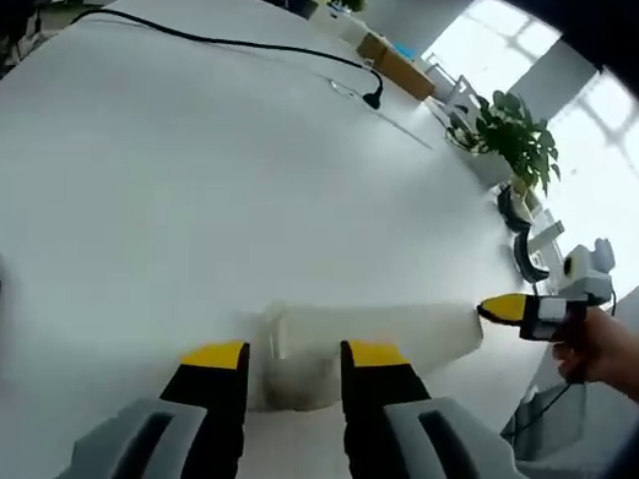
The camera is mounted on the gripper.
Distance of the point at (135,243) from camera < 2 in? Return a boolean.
False

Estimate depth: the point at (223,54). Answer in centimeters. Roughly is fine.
26 cm

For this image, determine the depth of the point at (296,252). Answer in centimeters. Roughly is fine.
19 cm

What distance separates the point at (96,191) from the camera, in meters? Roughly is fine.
0.12 m

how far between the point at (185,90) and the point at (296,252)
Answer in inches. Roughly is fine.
8 in

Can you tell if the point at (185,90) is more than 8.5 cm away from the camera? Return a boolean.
True

